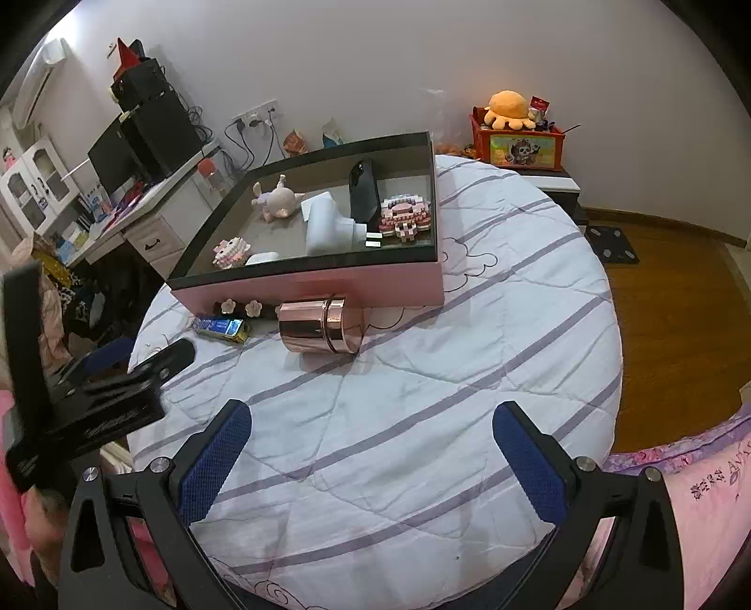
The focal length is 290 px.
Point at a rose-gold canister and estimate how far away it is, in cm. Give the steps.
Position in the image: (318, 325)
Edge pixels: (320, 299), (320, 352)
Size in pixels = 352 − 299 = 53 px
Actual size ≈ 3.8 cm
Depth = focal length × actual size ÷ size in pixels = 290 × 3.8 ÷ 53 = 20.8 cm
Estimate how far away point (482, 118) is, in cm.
81.1
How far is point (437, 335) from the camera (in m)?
0.206
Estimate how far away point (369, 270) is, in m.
0.203
